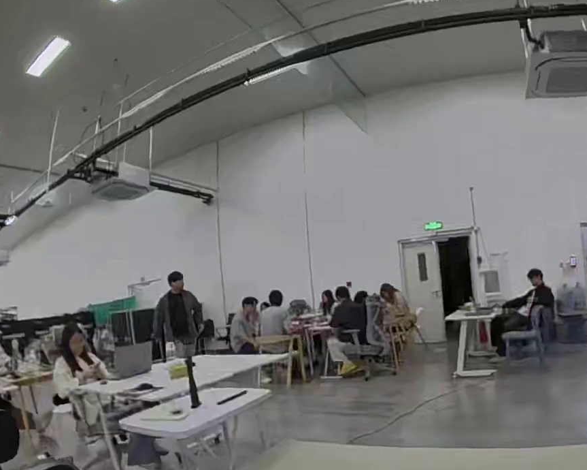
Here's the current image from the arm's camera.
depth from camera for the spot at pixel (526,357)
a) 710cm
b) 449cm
b)

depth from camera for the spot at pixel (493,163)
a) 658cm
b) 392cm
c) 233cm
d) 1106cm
a)

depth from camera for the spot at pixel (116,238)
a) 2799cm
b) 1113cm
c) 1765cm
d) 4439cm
b)

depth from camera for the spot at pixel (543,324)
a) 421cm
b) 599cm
a)

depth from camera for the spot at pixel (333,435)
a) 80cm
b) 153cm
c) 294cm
c)

